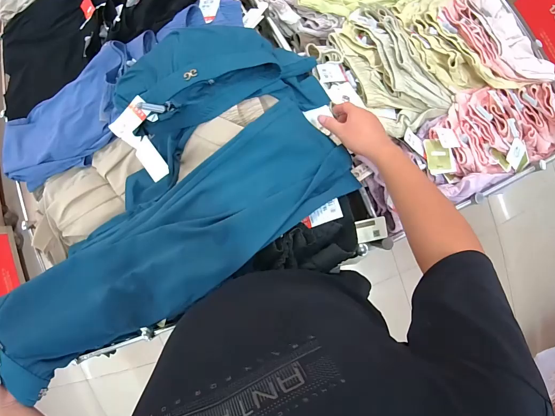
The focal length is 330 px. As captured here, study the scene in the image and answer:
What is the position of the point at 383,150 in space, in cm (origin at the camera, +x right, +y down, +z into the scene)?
(16.6, -9.2, 49.1)

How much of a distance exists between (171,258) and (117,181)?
29.5cm

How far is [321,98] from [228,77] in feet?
0.606

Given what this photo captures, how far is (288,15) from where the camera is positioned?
26.94 inches

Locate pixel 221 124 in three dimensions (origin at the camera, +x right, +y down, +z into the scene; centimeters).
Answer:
(-10.3, -15.9, 60.6)

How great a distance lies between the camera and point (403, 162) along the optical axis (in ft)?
1.509

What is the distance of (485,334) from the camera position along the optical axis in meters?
0.218

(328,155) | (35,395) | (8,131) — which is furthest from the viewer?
(8,131)

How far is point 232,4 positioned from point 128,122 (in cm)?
35.4

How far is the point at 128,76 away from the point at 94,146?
0.747 feet

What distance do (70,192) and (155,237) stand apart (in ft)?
1.173

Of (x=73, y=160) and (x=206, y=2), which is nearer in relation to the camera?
(x=206, y=2)

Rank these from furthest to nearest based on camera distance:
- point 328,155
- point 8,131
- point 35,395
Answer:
point 8,131, point 328,155, point 35,395

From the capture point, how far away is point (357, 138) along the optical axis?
52.9 centimetres

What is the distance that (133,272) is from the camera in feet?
1.757

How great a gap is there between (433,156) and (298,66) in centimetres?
33.9

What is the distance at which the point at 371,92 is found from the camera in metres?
0.666

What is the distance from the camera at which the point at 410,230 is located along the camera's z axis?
0.434 meters

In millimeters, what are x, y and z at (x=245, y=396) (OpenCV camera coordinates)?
(-25, 153, 236)

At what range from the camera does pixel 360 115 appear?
54.5 centimetres

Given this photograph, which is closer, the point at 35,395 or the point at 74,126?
the point at 35,395

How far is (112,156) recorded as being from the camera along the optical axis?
0.701 m

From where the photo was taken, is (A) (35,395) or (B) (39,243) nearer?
(A) (35,395)
